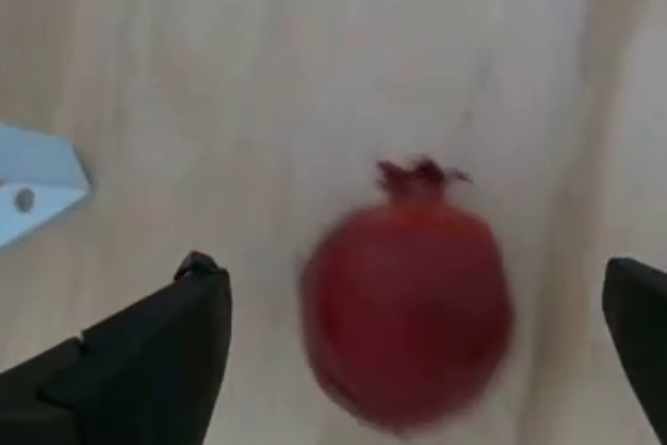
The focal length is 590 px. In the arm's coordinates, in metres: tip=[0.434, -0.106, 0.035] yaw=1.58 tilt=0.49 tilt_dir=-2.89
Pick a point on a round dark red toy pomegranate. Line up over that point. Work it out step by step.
Round dark red toy pomegranate: at (409, 312)
Going straight down, the gripper lands at: (416, 280)
Offset right in the picture ~ -0.002 m
Offset up in the picture ~ -0.006 m
Picture right, in the arm's axes = (cos(yaw), sin(yaw)) = (cos(1.58), sin(1.58)) = (-0.009, 1.000)
Picture up, in the arm's axes = (-sin(yaw), cos(yaw)) = (-1.000, -0.009)
Move = offset right * picture right + offset up * picture up = -0.002 * (-0.009, 1.000) + (-0.006) * (-1.000, -0.009) = (0.006, -0.002) m
Target = tip + move = (0.434, -0.106) + (0.006, -0.002) = (0.440, -0.108) m
Distance to move = sqrt(0.006**2 + (-0.002)**2) = 0.006 m
Lined up to begin with (within 0.02 m)? 0.006 < 0.02, so yes
